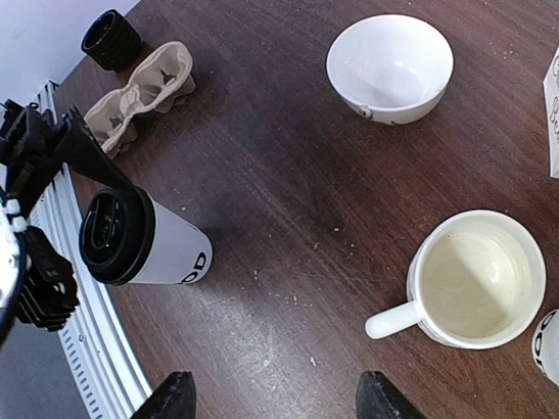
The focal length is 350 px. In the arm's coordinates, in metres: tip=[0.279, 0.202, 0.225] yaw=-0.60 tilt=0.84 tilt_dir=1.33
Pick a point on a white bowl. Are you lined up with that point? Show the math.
White bowl: at (390, 61)
Going straight down, the gripper lands at: (363, 347)
Offset right in the picture ≈ 0.063 m
Offset up in the picture ≈ 0.272 m
Picture right, in the arm's axes = (cos(yaw), sin(yaw)) = (cos(-0.60), sin(-0.60)) = (0.825, -0.565)
Picture up, in the arm's axes = (-sin(yaw), cos(yaw)) = (0.565, 0.825)
Move = offset right × picture right + offset up × picture up = 0.063 × (0.825, -0.565) + 0.272 × (0.565, 0.825) = (0.206, 0.189) m
New position = tip + move = (0.279, 0.202) + (0.206, 0.189) = (0.485, 0.391) m
Length of the move = √(0.206² + 0.189²) = 0.280 m
Lined up (within 0.02 m)? 0.280 ≥ 0.02, so no
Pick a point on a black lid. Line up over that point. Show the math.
Black lid: at (118, 229)
Going straight down, the gripper lands at: (363, 347)
Offset right in the picture ≈ -0.166 m
Offset up in the picture ≈ 0.095 m
Picture right, in the arm's axes = (cos(yaw), sin(yaw)) = (cos(-0.60), sin(-0.60)) = (0.825, -0.565)
Picture up, in the arm's axes = (-sin(yaw), cos(yaw)) = (0.565, 0.825)
Move = offset right × picture right + offset up × picture up = -0.166 × (0.825, -0.565) + 0.095 × (0.565, 0.825) = (-0.083, 0.172) m
New position = tip + move = (0.279, 0.202) + (-0.083, 0.172) = (0.196, 0.374) m
Length of the move = √((-0.083)² + 0.172²) = 0.191 m
Already lined up (within 0.02 m)? 0.191 ≥ 0.02, so no
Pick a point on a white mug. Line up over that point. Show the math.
White mug: at (476, 273)
Going straight down, the gripper lands at: (363, 347)
Offset right in the picture ≈ 0.103 m
Offset up in the picture ≈ 0.053 m
Picture right, in the arm's axes = (cos(yaw), sin(yaw)) = (cos(-0.60), sin(-0.60)) = (0.825, -0.565)
Picture up, in the arm's axes = (-sin(yaw), cos(yaw)) = (0.565, 0.825)
Move = offset right × picture right + offset up × picture up = 0.103 × (0.825, -0.565) + 0.053 × (0.565, 0.825) = (0.115, -0.014) m
New position = tip + move = (0.279, 0.202) + (0.115, -0.014) = (0.394, 0.188) m
Length of the move = √(0.115² + (-0.014)²) = 0.116 m
Already lined up (within 0.02 m)? 0.116 ≥ 0.02, so no
